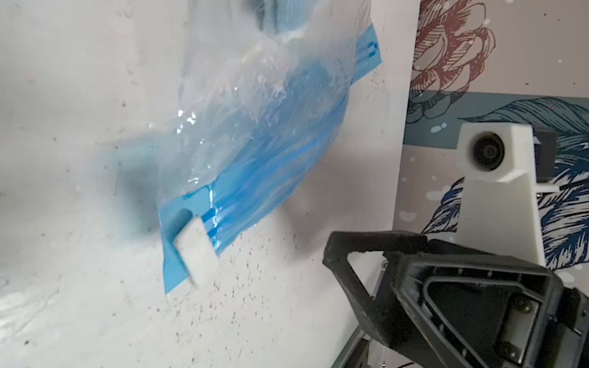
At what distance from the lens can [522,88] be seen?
673 mm

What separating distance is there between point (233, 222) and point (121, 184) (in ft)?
0.143

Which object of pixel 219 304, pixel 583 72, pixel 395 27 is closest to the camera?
pixel 219 304

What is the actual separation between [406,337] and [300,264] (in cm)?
8.8

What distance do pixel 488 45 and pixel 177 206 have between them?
67.9cm

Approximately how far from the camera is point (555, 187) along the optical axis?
667 millimetres

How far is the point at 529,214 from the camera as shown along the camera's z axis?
0.265 m

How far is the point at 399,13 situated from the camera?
0.527 meters

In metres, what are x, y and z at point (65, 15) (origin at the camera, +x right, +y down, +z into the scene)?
(-0.062, -0.042, 0.102)

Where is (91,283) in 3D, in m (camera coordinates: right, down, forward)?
(-0.066, 0.030, 0.128)

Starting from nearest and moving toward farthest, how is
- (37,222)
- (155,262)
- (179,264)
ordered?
1. (37,222)
2. (179,264)
3. (155,262)

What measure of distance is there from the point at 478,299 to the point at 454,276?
24mm

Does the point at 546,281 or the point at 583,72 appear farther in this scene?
the point at 583,72

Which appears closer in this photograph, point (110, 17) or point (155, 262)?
point (110, 17)

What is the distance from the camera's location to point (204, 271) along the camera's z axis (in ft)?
0.478

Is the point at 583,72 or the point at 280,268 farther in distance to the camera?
the point at 583,72

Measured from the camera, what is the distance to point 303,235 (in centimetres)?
31.7

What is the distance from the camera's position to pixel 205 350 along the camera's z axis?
20.7cm

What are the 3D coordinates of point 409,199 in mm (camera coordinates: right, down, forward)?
(185, 21, 755)

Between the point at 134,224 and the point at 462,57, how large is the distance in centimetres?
67.4

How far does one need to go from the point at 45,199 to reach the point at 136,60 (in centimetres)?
5.0

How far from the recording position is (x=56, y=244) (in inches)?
4.43

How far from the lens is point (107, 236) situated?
131mm
